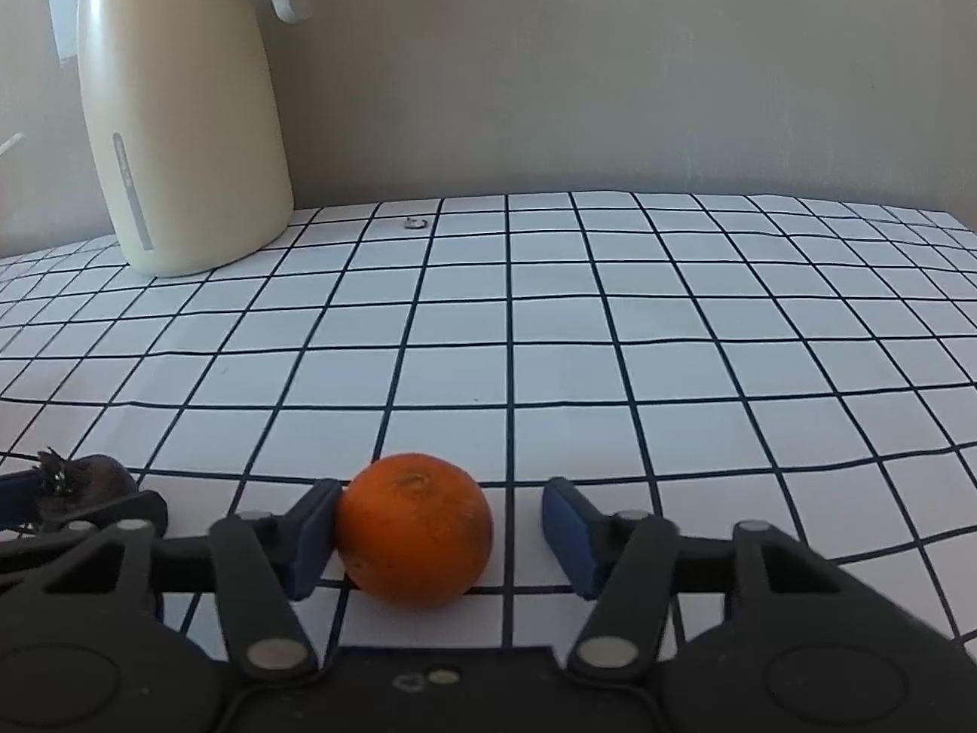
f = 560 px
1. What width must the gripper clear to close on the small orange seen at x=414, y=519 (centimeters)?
4 centimeters
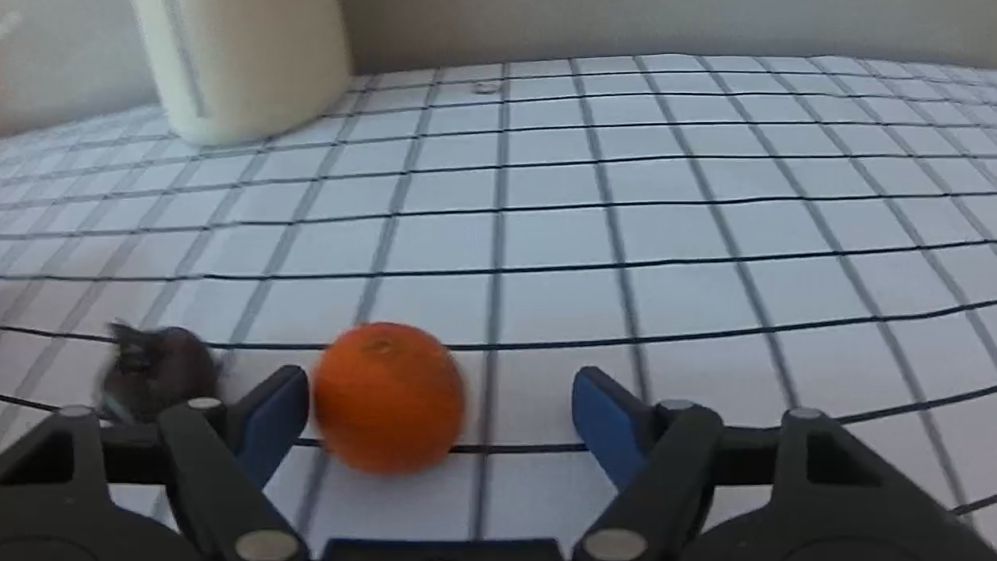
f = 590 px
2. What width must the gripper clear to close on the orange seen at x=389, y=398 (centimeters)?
3 centimeters
